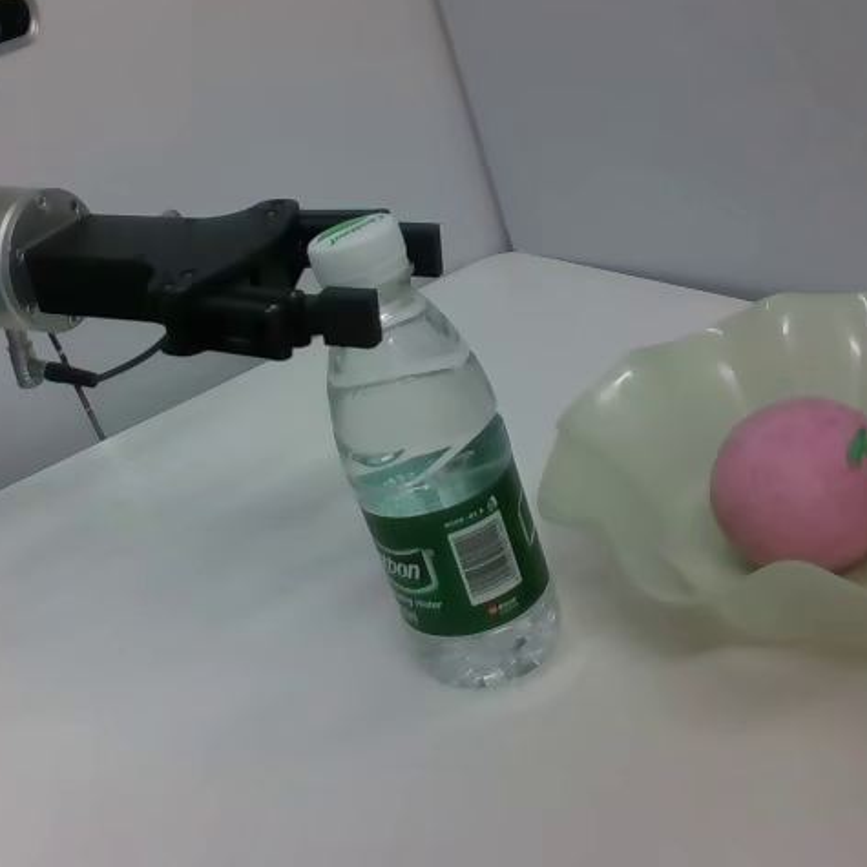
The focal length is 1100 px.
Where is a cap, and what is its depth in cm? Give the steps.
Pixel: (358, 254)
Edges: (314, 270), (403, 241)
Size in pixels = sqrt((403 - 314)**2 + (270 - 241)**2) = 94 px
Physical size ~ 3.0 cm
Depth = focal length * physical size / size in pixels = 1100 * 3.0 / 94 = 35.1 cm
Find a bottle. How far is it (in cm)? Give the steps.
Pixel: (420, 433)
Edges: (350, 223), (503, 682)
Size in pixels = sqrt((503 - 350)**2 + (682 - 223)**2) = 484 px
Physical size ~ 17.9 cm
Depth = focal length * physical size / size in pixels = 1100 * 17.9 / 484 = 40.7 cm
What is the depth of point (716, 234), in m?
0.645
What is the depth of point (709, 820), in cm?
33.2
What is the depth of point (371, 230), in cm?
35.6
